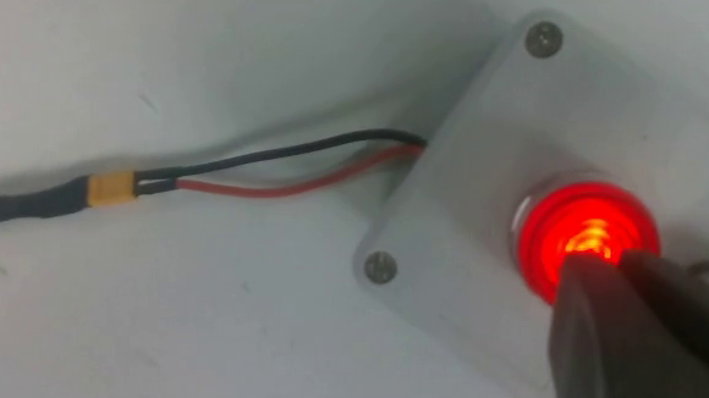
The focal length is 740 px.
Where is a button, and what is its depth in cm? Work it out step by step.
Location: (580, 228)
Edges: (516, 262), (640, 202)
Apparent size = √((640 − 516)² + (262 − 202)²) = 138 px
True size ≈ 2.6 cm
Depth = focal length × true size / apparent size = 740 × 2.6 / 138 = 13.9 cm
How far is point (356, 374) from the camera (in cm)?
24.0
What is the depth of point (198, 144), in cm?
24.3
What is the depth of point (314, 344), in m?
0.24
